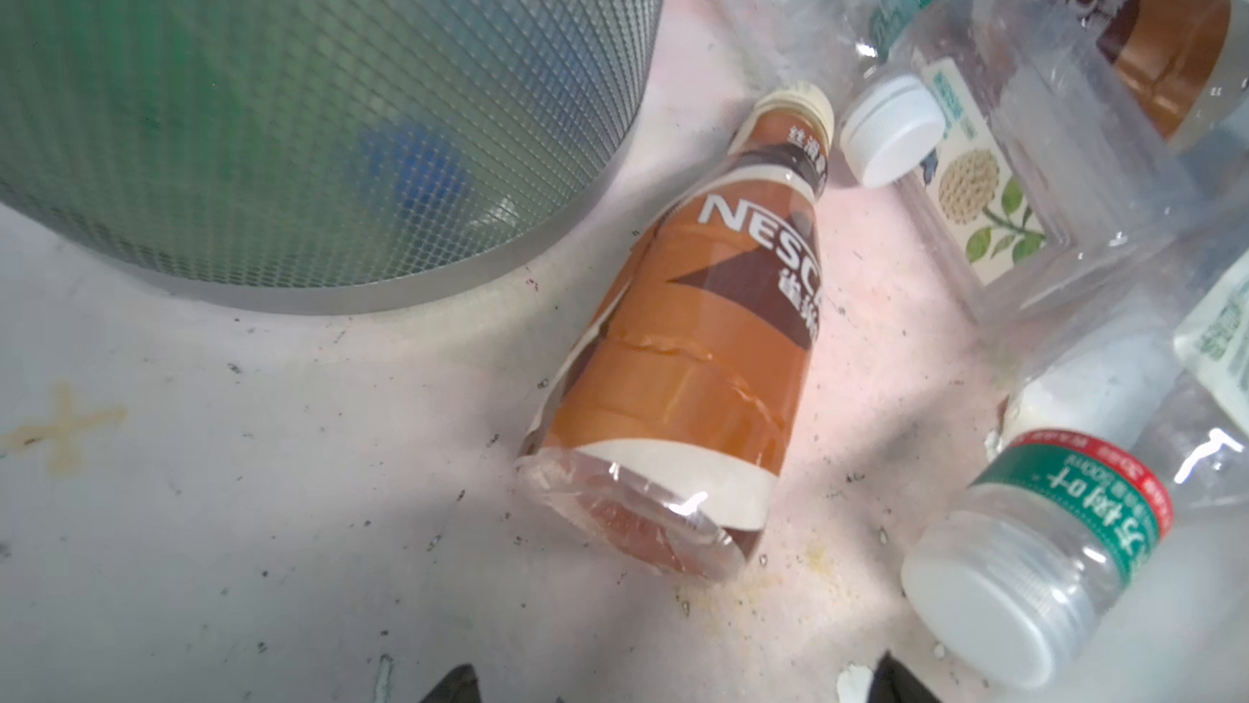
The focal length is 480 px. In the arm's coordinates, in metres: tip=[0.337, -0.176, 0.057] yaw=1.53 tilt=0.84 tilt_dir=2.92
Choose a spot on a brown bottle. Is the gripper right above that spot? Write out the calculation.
Brown bottle: at (1191, 43)
Spot straight below the gripper: (633, 656)
Offset right in the image ≈ 0.201 m
Offset up in the image ≈ 0.199 m
Image right, in the arm's axes = (cos(yaw), sin(yaw)) = (cos(1.53), sin(1.53)) = (0.041, 0.999)
Image up, in the arm's axes = (-sin(yaw), cos(yaw)) = (-0.999, 0.041)
Move = offset right × image right + offset up × image up = 0.201 × (0.041, 0.999) + 0.199 × (-0.999, 0.041) = (-0.191, 0.209) m
New position = tip + move = (0.337, -0.176) + (-0.191, 0.209) = (0.146, 0.033) m
Distance to move = √((-0.191)² + 0.209²) = 0.283 m
Lined up (within 0.02 m)? 0.283 ≥ 0.02, so no
